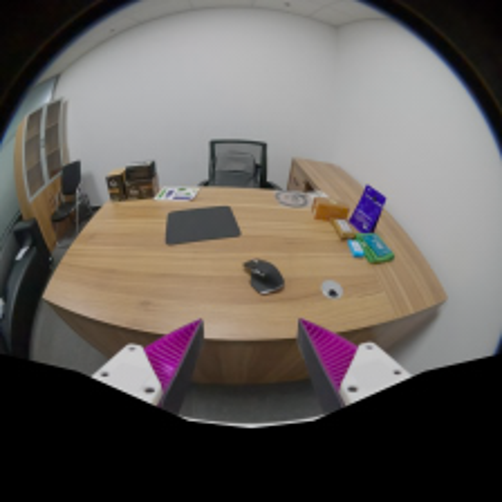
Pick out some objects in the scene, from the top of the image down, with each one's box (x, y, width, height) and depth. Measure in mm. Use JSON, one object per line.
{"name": "black chair", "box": [199, 139, 81, 51], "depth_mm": 1226}
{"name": "brown black box", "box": [123, 161, 36, 38], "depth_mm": 739}
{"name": "brown black box", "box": [105, 168, 20, 34], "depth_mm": 705}
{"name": "small blue packet", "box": [350, 186, 35, 47], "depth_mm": 729}
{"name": "orange cardboard box", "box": [312, 197, 38, 23], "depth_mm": 756}
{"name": "black mouse pad", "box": [166, 206, 74, 38], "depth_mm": 683}
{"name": "green packet", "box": [356, 233, 38, 29], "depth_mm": 631}
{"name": "small blue packet", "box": [347, 240, 18, 18], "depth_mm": 642}
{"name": "black computer mouse", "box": [244, 258, 41, 38], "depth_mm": 486}

